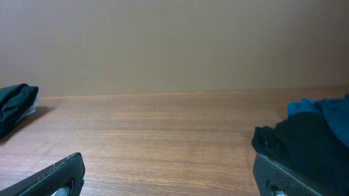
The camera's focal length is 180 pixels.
Quick one: the spot at (296, 147) nearer the lens than the spot at (49, 119)?
(A) No
(B) Yes
B
How far back from the lens is the plain beige wall @ (174, 44)?
(A) 564 mm
(B) 266 mm
A
For this image, determine the depth of the spot at (258, 142).
(A) 343 mm
(B) 162 mm
A
What's the camera's distance to the spot at (44, 11)?
(A) 572 mm
(B) 887 mm
A
In this image, is the spot at (163, 177) over 500 mm away from the camera?
(A) Yes
(B) No
B
How far off is the spot at (202, 181) from whoever took this picture?
(A) 531 mm
(B) 296 mm
B
Give me the depth of the spot at (62, 109).
(A) 946 mm
(B) 617 mm
B
what is distance between the spot at (163, 177) and the plain beige wall @ (174, 44)
(A) 690 mm
(B) 1186 mm
(C) 2037 mm
(D) 402 mm
D
